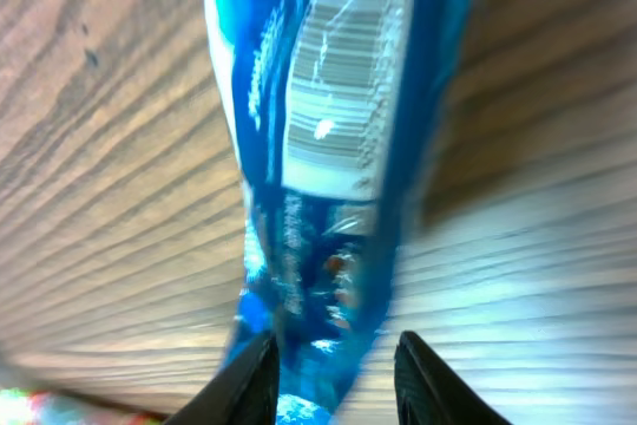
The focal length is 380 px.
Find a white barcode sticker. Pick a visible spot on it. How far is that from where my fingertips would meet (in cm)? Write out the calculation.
Where the fingertips would meet: at (333, 351), depth ≈ 9.5 cm
White barcode sticker: at (347, 58), depth ≈ 8.2 cm
Forward = object depth − fingertip depth = 8.2 − 9.5 = -1.3 cm
Right of the fingertips ≈ 0.3 cm
Down from the fingertips ≈ -6.7 cm
Total distance = √(forward² + right² + down²) = √((-1.3)² + 0.3² + (-6.7)²) = 6.8 cm
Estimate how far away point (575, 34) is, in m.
0.08
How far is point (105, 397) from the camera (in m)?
0.22
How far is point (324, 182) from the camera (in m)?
0.09
